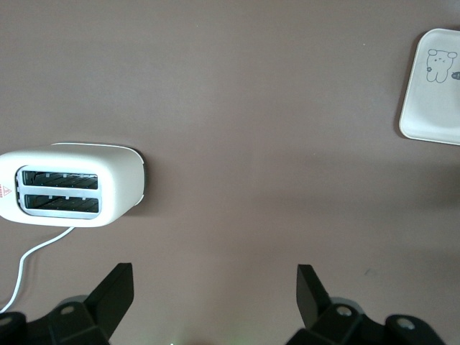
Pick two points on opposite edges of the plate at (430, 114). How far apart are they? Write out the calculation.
Physical size: about 22.3 cm
Opposite edges: (429, 31), (429, 141)
Size in the image = 141 - 31 = 110 px
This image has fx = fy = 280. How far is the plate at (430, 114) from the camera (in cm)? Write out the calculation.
Distance = focal length * physical size / size in the image = 280 * 22.3 / 110 = 56.8 cm
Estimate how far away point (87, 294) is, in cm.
68.3
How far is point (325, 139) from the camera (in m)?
0.607
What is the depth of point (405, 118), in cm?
59.1
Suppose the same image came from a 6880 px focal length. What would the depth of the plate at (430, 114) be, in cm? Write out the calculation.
Distance = focal length * physical size / size in the image = 6880 * 22.3 / 110 = 1394.8 cm
